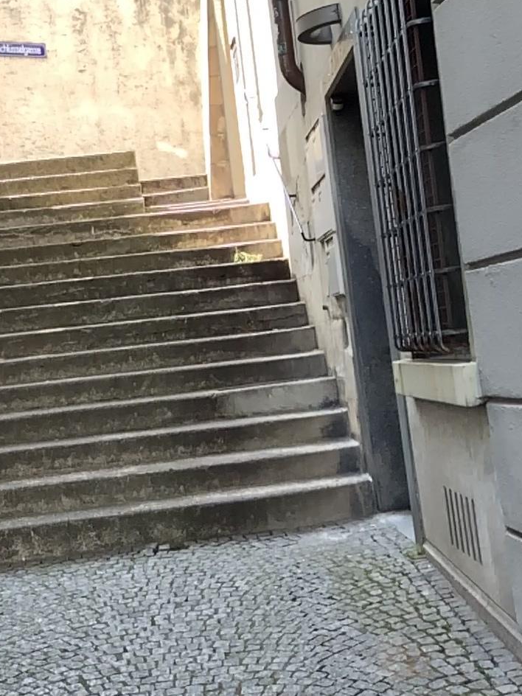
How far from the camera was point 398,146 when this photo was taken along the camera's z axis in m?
4.22

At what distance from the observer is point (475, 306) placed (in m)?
3.58

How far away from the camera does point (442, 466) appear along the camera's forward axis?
437 cm

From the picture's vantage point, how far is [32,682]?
3.90m

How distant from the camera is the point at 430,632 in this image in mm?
4004

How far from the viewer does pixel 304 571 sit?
497cm
